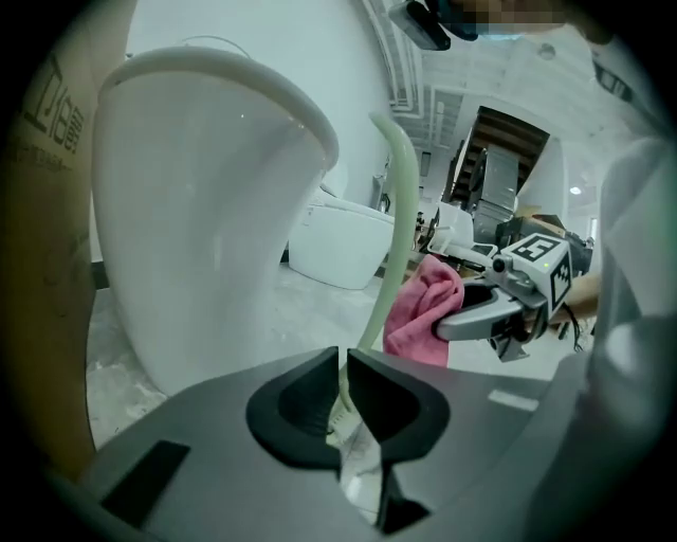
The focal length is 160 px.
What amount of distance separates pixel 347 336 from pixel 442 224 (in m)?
1.30

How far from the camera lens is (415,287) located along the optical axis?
0.17 m

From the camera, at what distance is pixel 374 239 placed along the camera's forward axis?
789 mm

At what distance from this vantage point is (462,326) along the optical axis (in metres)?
0.12

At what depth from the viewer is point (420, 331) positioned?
14.8cm

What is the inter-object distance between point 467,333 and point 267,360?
36.3 cm

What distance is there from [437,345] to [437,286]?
0.215 feet

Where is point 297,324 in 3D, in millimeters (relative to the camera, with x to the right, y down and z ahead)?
(-133, 169, 468)

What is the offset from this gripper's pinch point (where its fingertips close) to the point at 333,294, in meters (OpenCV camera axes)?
(-0.043, 0.068, 0.653)

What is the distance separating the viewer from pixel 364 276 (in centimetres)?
87.6

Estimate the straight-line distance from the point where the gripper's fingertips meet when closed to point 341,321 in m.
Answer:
0.46

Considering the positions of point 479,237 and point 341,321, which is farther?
point 479,237

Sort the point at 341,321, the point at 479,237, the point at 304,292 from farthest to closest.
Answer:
the point at 479,237 > the point at 304,292 > the point at 341,321

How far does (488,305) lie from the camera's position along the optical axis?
4.68 inches

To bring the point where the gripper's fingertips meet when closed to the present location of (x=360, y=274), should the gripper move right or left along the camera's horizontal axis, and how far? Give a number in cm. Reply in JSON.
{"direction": "right", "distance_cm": 9.6}

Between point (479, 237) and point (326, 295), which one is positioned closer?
point (326, 295)

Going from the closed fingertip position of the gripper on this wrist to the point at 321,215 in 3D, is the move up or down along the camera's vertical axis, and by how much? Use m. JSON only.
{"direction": "up", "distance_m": 0.334}

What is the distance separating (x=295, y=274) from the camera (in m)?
0.90

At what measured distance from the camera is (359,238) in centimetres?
78.1

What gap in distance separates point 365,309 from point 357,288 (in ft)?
0.73

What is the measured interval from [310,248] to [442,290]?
777mm

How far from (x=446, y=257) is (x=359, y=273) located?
96.8 cm

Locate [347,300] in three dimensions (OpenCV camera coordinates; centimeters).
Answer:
(3.0, 14.3, 74.0)

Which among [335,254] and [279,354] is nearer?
[279,354]

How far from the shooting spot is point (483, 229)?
1.45m

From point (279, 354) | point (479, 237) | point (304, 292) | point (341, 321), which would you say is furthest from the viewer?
point (479, 237)

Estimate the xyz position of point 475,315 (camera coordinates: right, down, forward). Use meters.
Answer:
(0.123, 0.043, 0.118)
